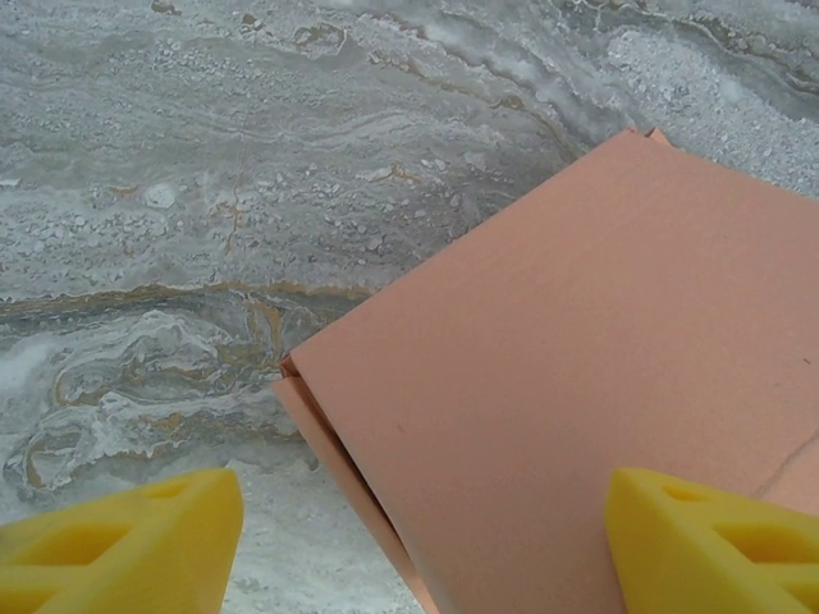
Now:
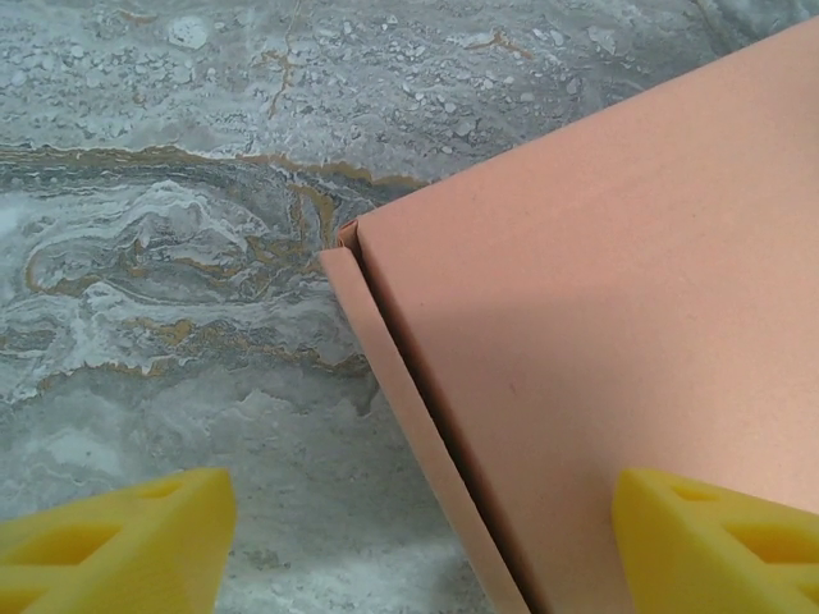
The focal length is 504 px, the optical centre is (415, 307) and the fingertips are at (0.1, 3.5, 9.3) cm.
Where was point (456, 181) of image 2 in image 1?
[361, 311]
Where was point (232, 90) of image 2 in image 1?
[196, 236]
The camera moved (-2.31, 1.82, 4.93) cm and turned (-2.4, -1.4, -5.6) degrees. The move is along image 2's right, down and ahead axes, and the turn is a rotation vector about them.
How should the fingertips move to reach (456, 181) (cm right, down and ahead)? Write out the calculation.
Same point in image 1: (361, 311)
Lens distortion: small
Corrected for the turn = (361, 311) rotated by (2.4, 1.4, 5.6) degrees = (374, 285)
Shift in y = 285 − 181 = 104 px
Pixels from centre = 285 − 307 = -22 px
Depth = (focal length × move down − pixels from centre × move ahead) ÷ shift = (504 × 1.82 − (-22) × 4.93) ÷ 104 = (917.28 − (-108.46)) ÷ 104 = 1025.74 ÷ 104 = 9.9 cm
Right of the camera = (x − centre x) × depth ÷ focal length = (456 − 415) × 9.9 ÷ 504 = 0.8 cm
Down from the camera = (y − centre y) × depth ÷ focal length = (181 − 307) × 9.9 ÷ 504 = -2.5 cm
From the fingertips = (right, down, depth) − fingertips = (0.8, -2.5, 9.9) − (0.1, 3.5, 9.3) = (0.7, -6.0, 0.6) cm
If I closed now, would that point be between the fingertips? no
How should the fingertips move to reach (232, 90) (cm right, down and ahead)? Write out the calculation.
Same point in image 1: (196, 236)
Lens distortion: small
Corrected for the turn = (196, 236) rotated by (2.4, 1.4, 5.6) degrees = (218, 195)
Shift in y = 195 − 90 = 105 px
Pixels from centre = 195 − 307 = -112 px
Depth = (focal length × move down − pixels from centre × move ahead) ÷ shift = (504 × 1.82 − (-112) × 4.93) ÷ 105 = (917.28 − (-552.16)) ÷ 105 = 1469.44 ÷ 105 = 14.0 cm
Right of the camera = (x − centre x) × depth ÷ focal length = (232 − 415) × 14.0 ÷ 504 = -5.1 cm
Down from the camera = (y − centre y) × depth ÷ focal length = (90 − 307) × 14.0 ÷ 504 = -6.0 cm
From the fingertips = (right, down, depth) − fingertips = (-5.1, -6.0, 14.0) − (0.1, 3.5, 9.3) = (-5.2, -9.5, 4.7) cm
If I closed now, would that point be between the fingertips? no
